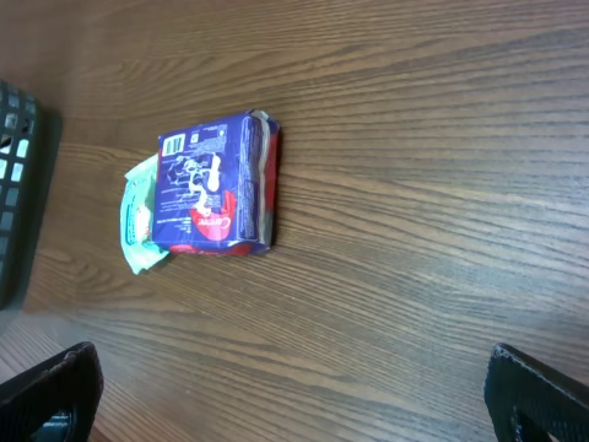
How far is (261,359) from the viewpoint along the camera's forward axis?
0.37m

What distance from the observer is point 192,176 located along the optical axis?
1.217 ft

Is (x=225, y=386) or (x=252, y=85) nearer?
(x=225, y=386)

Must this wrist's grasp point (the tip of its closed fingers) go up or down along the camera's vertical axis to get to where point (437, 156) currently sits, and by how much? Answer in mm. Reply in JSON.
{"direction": "up", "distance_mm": 85}

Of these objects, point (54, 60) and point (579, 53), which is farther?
point (54, 60)

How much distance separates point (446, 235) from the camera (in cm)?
29.9

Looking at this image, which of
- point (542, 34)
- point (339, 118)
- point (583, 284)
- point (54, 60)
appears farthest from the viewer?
point (54, 60)

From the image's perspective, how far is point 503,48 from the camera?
29.6 centimetres

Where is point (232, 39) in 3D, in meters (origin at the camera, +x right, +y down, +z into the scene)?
(-0.071, -0.207, 0.451)

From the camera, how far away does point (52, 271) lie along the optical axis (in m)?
0.58

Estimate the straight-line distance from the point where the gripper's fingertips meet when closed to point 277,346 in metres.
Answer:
0.28

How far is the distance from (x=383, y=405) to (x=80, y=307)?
0.42 m

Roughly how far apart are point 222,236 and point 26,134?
17.12 inches

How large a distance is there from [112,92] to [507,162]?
52.3 centimetres

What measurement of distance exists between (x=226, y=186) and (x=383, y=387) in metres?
0.21

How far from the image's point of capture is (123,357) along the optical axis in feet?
1.55

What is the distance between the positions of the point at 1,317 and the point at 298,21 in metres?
0.66

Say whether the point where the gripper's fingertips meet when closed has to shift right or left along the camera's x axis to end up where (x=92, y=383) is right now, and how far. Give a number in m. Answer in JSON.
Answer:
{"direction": "left", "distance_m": 0.046}

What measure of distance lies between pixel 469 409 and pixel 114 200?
46.7 cm

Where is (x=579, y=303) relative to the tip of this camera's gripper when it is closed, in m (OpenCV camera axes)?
(0.181, 0.018, 0.155)

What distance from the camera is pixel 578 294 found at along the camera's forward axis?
0.824 ft

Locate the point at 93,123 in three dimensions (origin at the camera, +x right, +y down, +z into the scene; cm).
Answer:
(-29.7, -14.4, 58.2)

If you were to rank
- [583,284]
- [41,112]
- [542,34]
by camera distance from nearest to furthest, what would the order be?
[583,284]
[542,34]
[41,112]

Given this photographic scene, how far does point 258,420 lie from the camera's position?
14.23 inches

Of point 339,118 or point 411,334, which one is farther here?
point 339,118

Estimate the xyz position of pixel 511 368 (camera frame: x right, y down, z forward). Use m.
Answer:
(0.046, 0.031, 0.084)

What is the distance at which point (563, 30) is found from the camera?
0.906 feet
